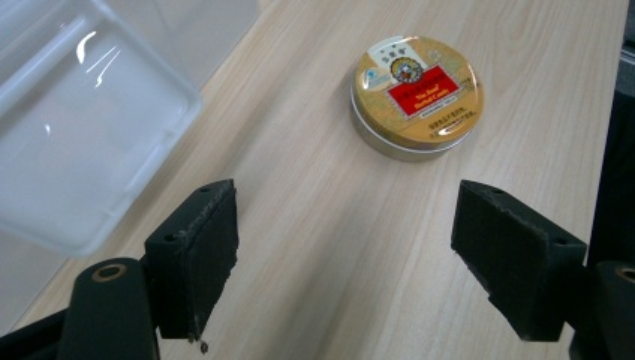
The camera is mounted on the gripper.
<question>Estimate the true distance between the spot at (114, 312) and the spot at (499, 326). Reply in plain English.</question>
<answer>Roughly 6.4 inches in a straight line.</answer>
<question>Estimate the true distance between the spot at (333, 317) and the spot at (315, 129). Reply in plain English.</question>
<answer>Roughly 3.9 inches in a straight line.</answer>
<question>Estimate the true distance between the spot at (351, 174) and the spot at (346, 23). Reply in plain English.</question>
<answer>Roughly 4.4 inches in a straight line.</answer>
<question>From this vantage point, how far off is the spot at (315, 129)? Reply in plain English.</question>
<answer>7.4 inches or so.</answer>
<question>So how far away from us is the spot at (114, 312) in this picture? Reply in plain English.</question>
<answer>2.2 inches, roughly.</answer>
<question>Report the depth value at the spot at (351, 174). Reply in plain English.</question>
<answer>Its depth is about 7.0 inches.</answer>
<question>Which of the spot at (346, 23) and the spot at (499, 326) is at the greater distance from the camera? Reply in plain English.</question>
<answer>Looks like the spot at (346, 23).</answer>
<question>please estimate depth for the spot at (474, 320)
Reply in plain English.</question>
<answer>Estimated at 6.1 inches.</answer>
